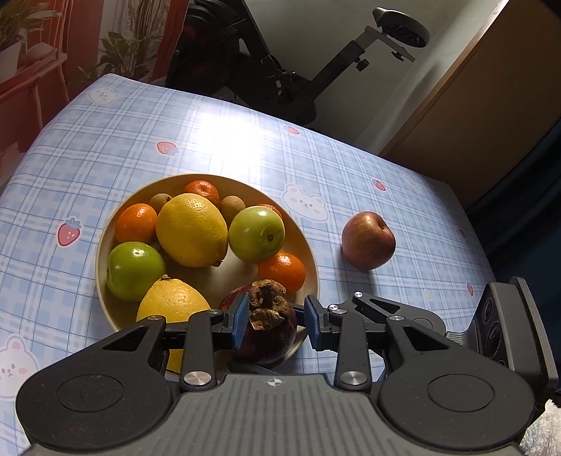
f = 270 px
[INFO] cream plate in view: Y.
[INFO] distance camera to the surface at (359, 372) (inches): 2.4
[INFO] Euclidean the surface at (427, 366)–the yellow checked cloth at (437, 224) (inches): No yellow checked cloth visible.
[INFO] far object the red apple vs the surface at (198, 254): red apple
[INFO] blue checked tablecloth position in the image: (210, 139)
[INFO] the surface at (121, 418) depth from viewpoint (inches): 1.5
